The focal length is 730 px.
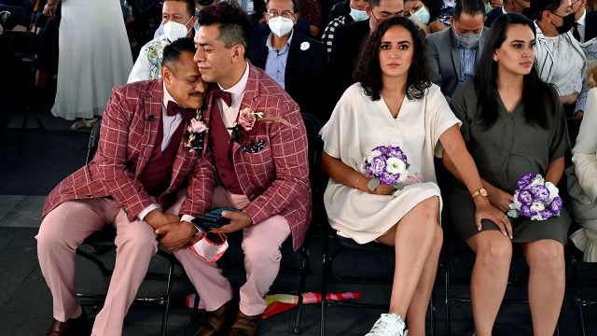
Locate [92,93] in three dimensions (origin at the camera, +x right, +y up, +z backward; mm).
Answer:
(-2027, 731, -7168)

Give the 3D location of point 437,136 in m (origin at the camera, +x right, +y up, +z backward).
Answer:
(0.74, 0.17, -3.90)

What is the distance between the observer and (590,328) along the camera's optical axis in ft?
13.0

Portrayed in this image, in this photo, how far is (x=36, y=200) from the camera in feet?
17.6

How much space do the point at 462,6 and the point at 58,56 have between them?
454 cm

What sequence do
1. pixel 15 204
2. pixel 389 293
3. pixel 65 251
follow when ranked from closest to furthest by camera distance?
1. pixel 65 251
2. pixel 389 293
3. pixel 15 204

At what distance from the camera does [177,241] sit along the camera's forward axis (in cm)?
356

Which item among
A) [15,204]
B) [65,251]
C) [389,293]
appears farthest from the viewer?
[15,204]

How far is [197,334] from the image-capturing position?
3736 millimetres

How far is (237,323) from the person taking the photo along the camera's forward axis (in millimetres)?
3723

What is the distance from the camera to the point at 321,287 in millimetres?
4250

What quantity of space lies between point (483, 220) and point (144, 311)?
1.88 meters

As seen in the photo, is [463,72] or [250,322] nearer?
[250,322]

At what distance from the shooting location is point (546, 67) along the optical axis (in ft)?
16.0

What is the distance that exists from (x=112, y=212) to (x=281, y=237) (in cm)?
88

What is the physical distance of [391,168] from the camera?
358 centimetres

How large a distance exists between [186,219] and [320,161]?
0.87 m

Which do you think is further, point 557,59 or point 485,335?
point 557,59

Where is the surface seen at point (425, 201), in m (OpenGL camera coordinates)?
(0.62, -0.16, -3.57)

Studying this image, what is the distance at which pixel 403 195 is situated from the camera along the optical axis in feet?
11.9

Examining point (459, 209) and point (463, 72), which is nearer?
point (459, 209)

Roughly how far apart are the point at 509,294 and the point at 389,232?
3.44 feet

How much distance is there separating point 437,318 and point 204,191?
4.78ft
